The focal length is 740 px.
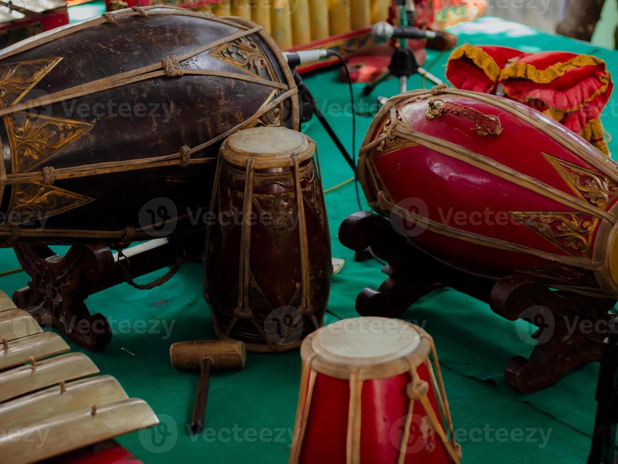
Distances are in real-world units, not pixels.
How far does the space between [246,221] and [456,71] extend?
1635mm

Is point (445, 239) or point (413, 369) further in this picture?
point (445, 239)

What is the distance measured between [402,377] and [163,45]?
134 cm

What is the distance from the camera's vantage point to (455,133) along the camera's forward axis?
208 cm

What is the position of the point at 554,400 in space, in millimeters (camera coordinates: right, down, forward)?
(685, 471, 2056)

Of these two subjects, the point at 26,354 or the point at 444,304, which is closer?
the point at 26,354

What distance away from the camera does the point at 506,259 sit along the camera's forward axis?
81.0 inches

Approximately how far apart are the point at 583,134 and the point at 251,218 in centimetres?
164

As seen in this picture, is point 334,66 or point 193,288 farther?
point 334,66

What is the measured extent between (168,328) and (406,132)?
40.1 inches

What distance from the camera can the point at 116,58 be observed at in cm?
215

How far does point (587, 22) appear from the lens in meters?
5.48

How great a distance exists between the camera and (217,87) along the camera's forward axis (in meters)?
2.27

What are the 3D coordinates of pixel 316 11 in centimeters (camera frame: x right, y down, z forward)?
(5, -144, 484)

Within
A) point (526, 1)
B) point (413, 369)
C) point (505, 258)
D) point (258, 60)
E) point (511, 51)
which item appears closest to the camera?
point (413, 369)

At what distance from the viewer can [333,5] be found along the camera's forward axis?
496cm

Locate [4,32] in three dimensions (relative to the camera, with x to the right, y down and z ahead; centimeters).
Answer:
(-138, -90, 336)

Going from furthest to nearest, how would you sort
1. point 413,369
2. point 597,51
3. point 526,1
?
point 526,1 > point 597,51 > point 413,369

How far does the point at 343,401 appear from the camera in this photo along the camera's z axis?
4.55 feet

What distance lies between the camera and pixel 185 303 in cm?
262

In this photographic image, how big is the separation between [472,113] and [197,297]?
1194 mm

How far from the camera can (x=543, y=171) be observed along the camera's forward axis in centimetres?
196

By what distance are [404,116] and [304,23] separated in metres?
2.73
